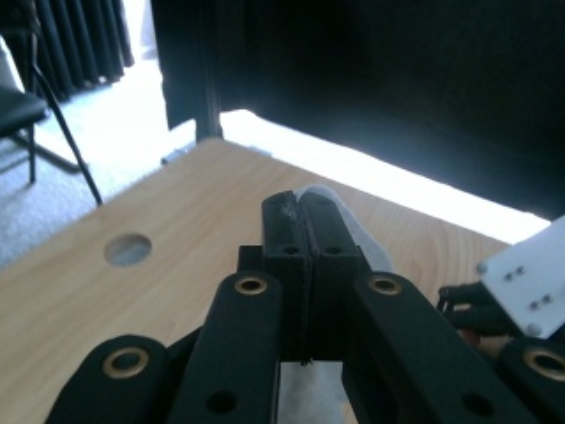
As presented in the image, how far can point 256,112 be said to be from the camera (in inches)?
64.53

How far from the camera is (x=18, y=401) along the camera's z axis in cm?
27.4

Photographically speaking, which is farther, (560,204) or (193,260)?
(560,204)

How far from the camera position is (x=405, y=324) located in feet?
0.204

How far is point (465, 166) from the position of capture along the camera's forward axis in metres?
1.236

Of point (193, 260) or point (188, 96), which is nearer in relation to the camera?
point (193, 260)

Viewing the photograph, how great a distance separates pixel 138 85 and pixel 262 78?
3.462 ft

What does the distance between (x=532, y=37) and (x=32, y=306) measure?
1162 mm

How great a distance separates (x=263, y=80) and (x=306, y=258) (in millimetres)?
1542

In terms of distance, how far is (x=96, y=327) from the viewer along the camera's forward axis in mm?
326

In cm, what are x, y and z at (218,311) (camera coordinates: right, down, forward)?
(-1.1, 1.7, 6.4)

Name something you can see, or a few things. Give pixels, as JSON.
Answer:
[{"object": "white sheet", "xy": [368, 244]}]

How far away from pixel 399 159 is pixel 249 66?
69.4 centimetres

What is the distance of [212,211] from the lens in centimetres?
46.0

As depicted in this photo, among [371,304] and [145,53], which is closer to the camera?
[371,304]

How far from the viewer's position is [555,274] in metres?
0.218

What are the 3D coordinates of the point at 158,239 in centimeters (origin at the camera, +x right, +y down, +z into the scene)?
(-13.8, 3.0, 41.7)

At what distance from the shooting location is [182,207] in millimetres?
460
